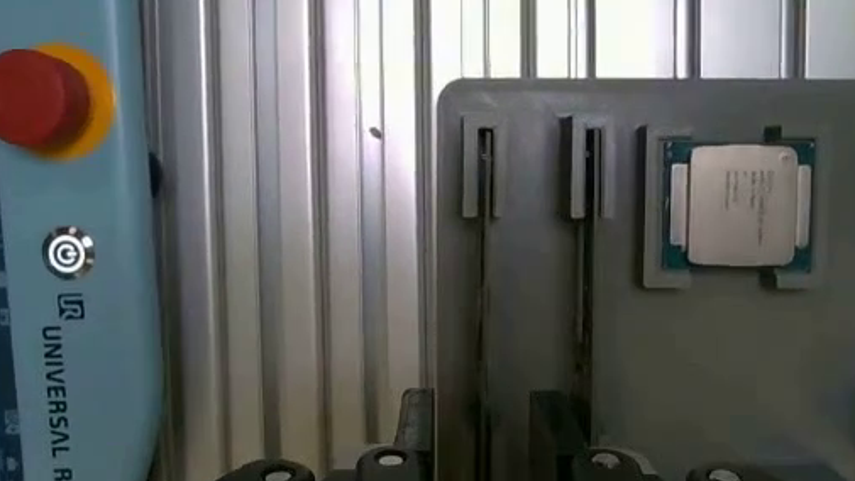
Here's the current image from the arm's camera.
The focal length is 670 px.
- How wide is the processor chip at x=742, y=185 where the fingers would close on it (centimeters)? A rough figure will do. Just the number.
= 4
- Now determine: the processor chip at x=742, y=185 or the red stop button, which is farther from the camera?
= processor chip
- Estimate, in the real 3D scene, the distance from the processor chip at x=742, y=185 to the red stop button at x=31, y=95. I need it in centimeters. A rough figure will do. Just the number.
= 23
